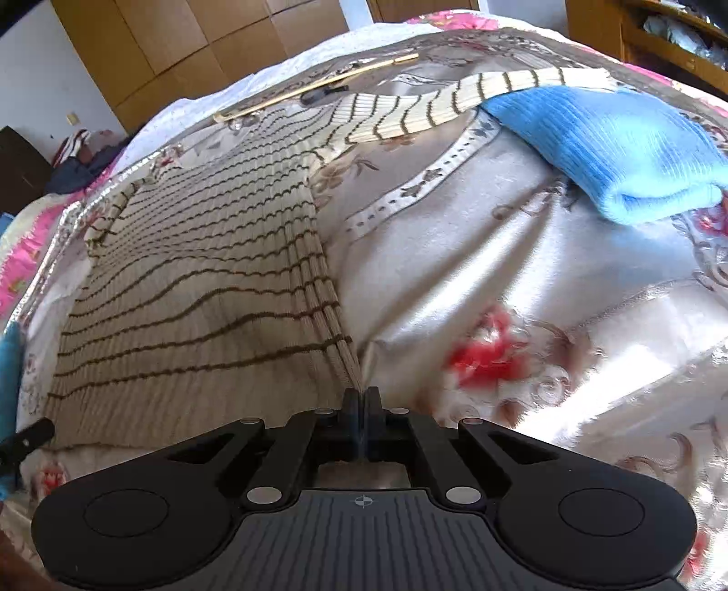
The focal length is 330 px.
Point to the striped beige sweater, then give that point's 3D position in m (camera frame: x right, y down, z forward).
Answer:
[196,291], at (-0.144, -0.020, 0.268)

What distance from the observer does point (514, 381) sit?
141mm

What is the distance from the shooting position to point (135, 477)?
5.1 cm

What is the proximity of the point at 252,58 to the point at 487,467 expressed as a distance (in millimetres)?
2347

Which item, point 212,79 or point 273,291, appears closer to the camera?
point 273,291

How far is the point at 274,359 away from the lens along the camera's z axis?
210mm

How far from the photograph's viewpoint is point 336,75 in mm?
566

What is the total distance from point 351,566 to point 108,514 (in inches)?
1.67

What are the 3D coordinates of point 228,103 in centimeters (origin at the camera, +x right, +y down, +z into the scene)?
(-38.0, -59.2, 76.9)

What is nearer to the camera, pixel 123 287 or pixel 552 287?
pixel 552 287

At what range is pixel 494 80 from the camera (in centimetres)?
26.3

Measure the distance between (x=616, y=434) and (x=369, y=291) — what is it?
17.0 centimetres

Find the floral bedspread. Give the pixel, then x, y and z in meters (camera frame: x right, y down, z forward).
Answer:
[522, 272], at (0.089, -0.023, 0.175)

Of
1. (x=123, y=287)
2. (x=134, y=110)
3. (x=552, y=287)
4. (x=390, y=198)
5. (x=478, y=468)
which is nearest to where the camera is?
(x=478, y=468)

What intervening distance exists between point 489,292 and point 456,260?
4.0 cm

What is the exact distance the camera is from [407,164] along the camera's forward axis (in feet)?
0.954

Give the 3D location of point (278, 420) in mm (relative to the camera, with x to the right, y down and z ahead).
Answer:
(-49, 61, 185)

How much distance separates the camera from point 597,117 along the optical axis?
17.8cm

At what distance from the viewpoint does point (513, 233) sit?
19.9 centimetres
